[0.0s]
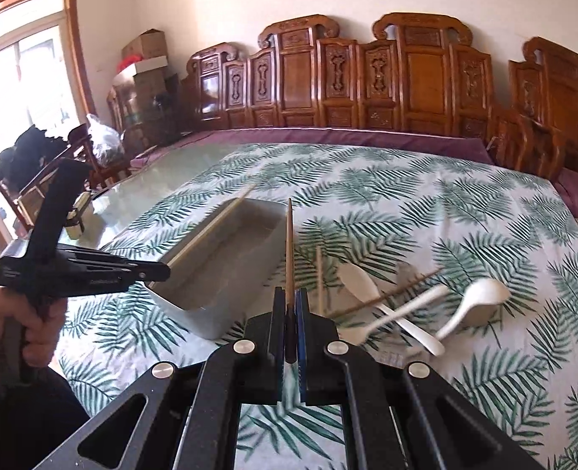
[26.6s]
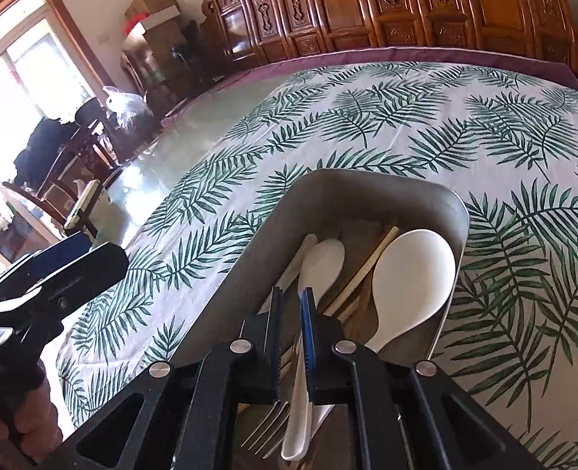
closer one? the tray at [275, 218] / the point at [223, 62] The closer one is the tray at [275, 218].
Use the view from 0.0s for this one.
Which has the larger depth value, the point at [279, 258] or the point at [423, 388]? The point at [279, 258] is further.
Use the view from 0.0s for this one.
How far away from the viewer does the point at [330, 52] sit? Approximately 1129 millimetres.
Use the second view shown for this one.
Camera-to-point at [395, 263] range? It's about 153 millimetres away.
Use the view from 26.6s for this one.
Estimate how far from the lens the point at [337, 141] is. It's roughly 295 millimetres from the lens.
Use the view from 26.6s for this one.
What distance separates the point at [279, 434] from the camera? It's about 128 millimetres away.
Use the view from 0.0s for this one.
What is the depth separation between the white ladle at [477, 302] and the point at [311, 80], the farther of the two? About 1038 millimetres further away.
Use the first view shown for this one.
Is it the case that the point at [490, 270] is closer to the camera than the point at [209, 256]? yes
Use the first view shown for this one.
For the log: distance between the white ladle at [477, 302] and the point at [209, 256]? It's about 363 millimetres.
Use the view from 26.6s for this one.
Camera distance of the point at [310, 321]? Roughly 95 millimetres.
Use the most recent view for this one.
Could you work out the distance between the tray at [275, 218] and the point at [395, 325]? The distance is about 103 millimetres.
